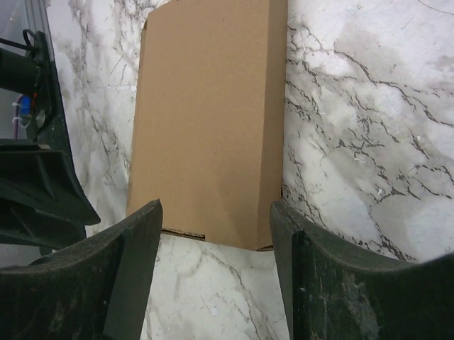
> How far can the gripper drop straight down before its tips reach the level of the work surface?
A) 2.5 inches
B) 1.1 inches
A
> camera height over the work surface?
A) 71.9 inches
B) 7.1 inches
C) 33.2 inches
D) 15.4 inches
B
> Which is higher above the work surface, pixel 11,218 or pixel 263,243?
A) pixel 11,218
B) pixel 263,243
A
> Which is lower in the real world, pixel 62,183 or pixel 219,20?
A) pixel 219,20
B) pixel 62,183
A
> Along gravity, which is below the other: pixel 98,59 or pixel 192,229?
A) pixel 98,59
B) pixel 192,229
A
